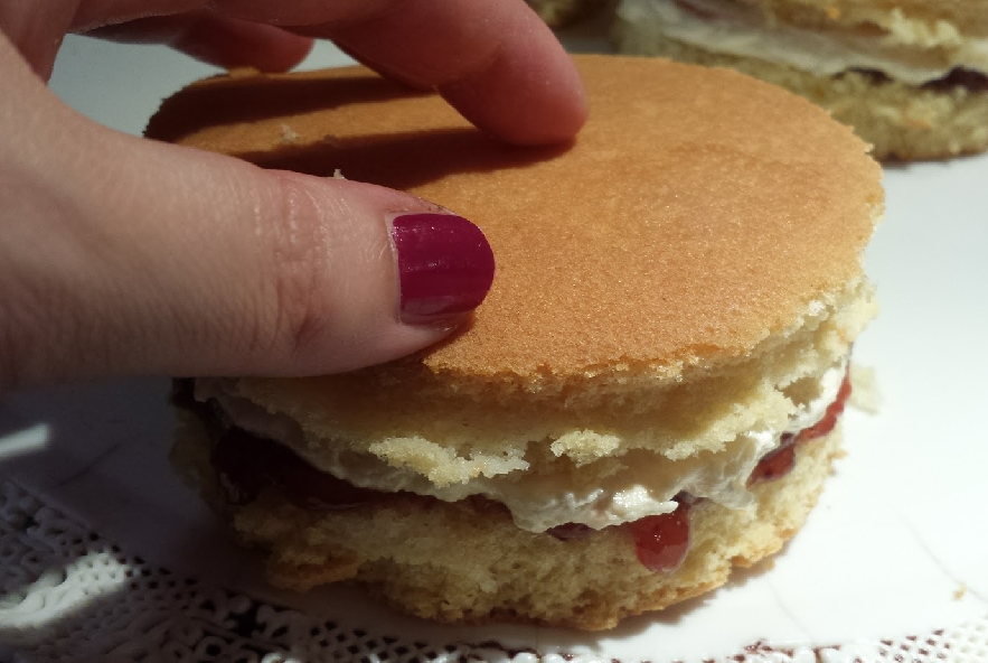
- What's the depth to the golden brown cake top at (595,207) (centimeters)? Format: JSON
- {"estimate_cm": 15.1}
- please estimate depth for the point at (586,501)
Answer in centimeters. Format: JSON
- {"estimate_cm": 14.0}
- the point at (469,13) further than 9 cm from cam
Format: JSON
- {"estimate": true}
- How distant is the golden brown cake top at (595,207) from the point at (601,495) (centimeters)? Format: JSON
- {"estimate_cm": 3.2}
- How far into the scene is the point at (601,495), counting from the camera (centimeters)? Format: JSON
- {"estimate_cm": 14.1}
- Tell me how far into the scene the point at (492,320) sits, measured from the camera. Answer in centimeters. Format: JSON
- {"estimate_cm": 13.6}
